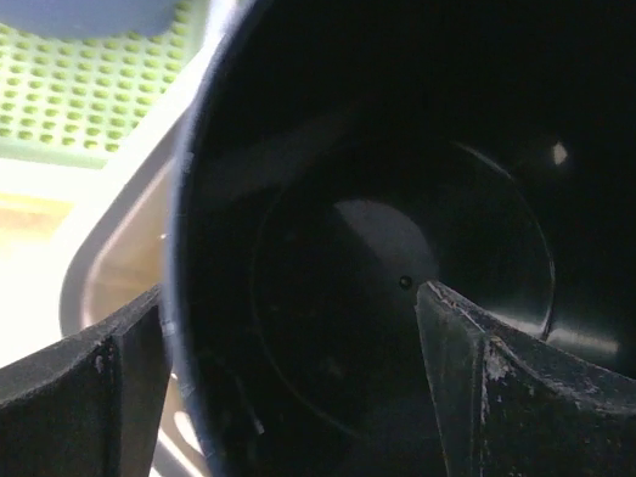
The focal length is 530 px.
For the fingertips to be even with the dark bucket at [508, 119], the arm must advance 4.1 inches.
Compared with the jaws, the dark bucket at [508, 119] is off to the right.
